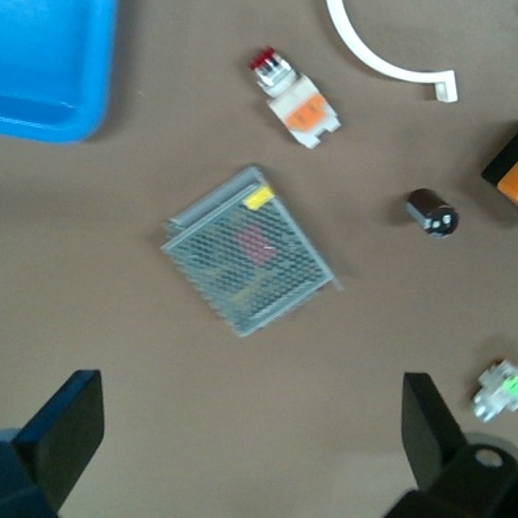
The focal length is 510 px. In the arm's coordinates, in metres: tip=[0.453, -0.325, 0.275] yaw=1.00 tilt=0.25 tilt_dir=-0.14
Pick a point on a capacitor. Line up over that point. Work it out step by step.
Capacitor: at (431, 213)
Going straight down, the gripper lands at: (235, 179)
Error right in the picture ≈ 0.159 m
Error up in the picture ≈ -0.027 m
Picture right, in the arm's axes = (cos(yaw), sin(yaw)) = (cos(1.00), sin(1.00)) = (0.540, 0.841)
Picture up, in the arm's axes = (-sin(yaw), cos(yaw)) = (-0.841, 0.540)
Move = error right × picture right + error up × picture up = 0.159 × (0.540, 0.841) + (-0.027) × (-0.841, 0.540) = (0.109, 0.119) m
New position = tip + move = (0.453, -0.325) + (0.109, 0.119) = (0.562, -0.206) m
Length of the move = √(0.109² + 0.119²) = 0.161 m
Lined up before the move (within 0.02 m)? 0.161 ≥ 0.02, so no
